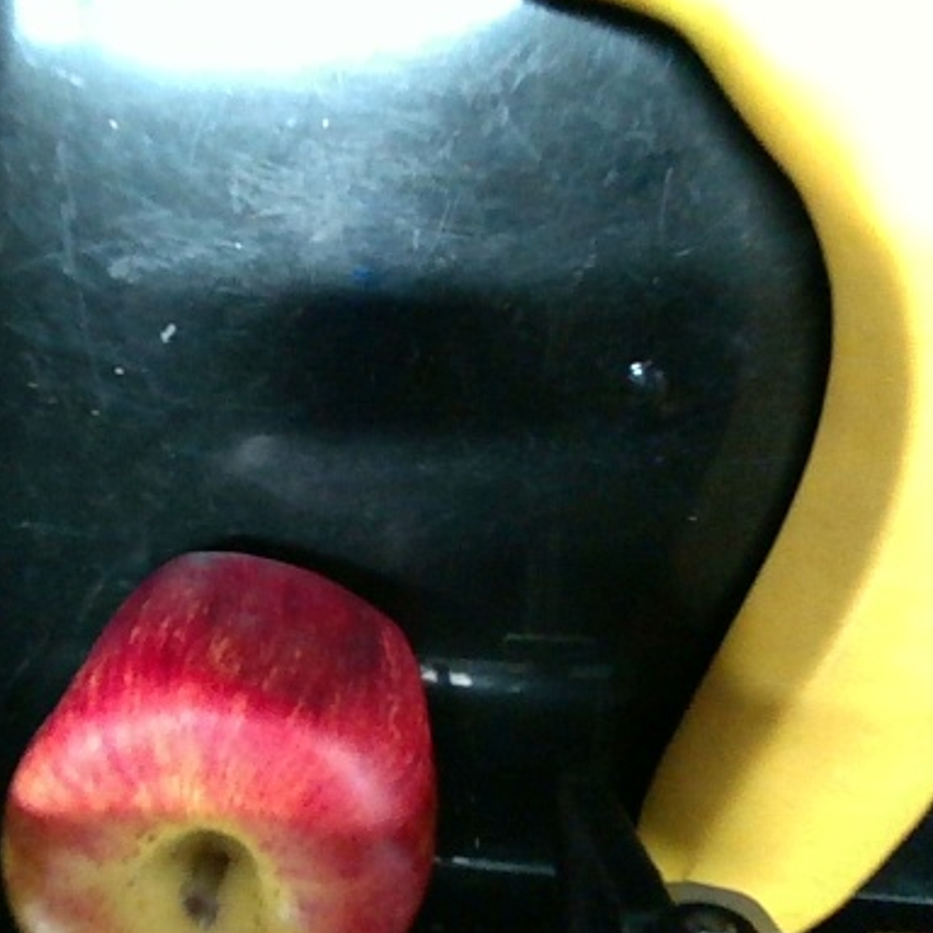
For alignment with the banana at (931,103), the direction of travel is right.
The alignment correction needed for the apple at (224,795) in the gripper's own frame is 0.6 cm to the left and 1.8 cm up.
